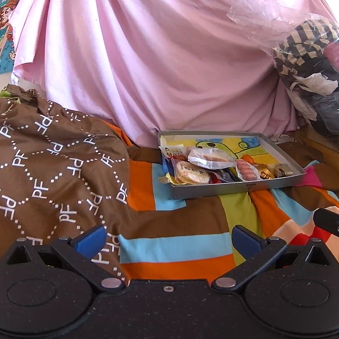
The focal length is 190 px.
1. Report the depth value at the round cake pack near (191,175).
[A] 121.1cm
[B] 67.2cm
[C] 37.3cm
[C] 37.3cm
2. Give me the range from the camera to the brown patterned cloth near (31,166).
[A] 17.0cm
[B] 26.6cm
[B] 26.6cm
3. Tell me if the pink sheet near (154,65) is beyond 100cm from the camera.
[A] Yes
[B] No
[B] No
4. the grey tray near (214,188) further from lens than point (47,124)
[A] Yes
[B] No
[A] Yes
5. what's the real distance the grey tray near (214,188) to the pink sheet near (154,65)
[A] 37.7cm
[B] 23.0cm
[A] 37.7cm
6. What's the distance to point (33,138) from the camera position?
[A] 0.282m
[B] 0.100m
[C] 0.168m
[A] 0.282m
